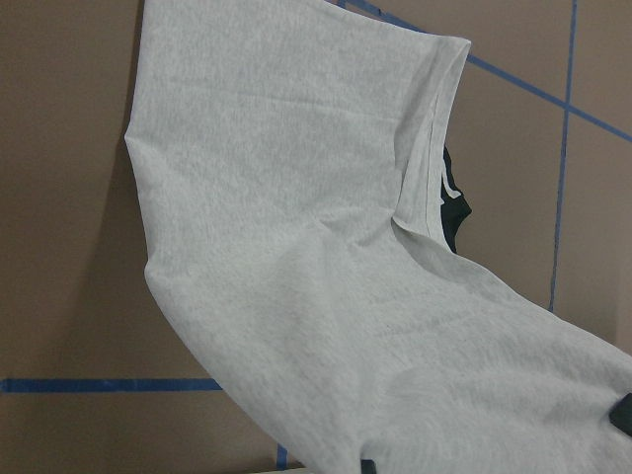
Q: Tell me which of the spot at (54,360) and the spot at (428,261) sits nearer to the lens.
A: the spot at (54,360)
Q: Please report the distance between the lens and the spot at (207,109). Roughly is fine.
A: 15in
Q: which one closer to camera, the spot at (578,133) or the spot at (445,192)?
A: the spot at (445,192)
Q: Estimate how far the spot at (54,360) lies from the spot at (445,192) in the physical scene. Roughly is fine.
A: 17in
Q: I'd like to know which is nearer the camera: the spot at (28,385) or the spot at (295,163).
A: the spot at (28,385)
